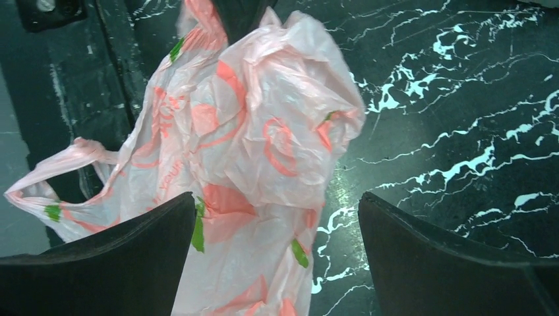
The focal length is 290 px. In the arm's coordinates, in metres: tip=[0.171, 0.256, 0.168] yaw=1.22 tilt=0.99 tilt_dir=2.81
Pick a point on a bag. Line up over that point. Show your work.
Bag: at (251, 120)
Going straight down, the gripper lands at: (279, 196)
Error right in the image ≈ -0.018 m
Error up in the image ≈ 0.053 m
Image right, in the arm's axes = (cos(yaw), sin(yaw)) = (cos(1.22), sin(1.22)) = (0.344, 0.939)
Image up, in the arm's axes = (-sin(yaw), cos(yaw)) = (-0.939, 0.344)
Move = error right × image right + error up × image up = -0.018 × (0.344, 0.939) + 0.053 × (-0.939, 0.344) = (-0.056, 0.001) m
Target = tip + move = (0.171, 0.256) + (-0.056, 0.001) = (0.115, 0.257) m
Distance to move = √((-0.056)² + 0.001²) = 0.056 m
Lined up already (within 0.02 m)? 0.056 ≥ 0.02, so no
